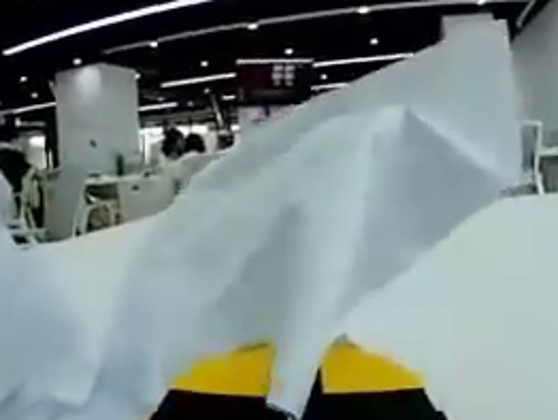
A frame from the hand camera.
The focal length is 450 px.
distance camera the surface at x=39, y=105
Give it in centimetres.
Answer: roughly 509.8 cm
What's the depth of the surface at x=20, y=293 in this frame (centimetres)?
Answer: roughly 30.2 cm
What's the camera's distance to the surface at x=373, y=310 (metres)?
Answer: roughly 0.433 m
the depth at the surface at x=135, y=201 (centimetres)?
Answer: roughly 362.9 cm
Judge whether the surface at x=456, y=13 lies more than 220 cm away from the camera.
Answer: yep
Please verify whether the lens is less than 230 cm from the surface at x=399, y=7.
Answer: nope
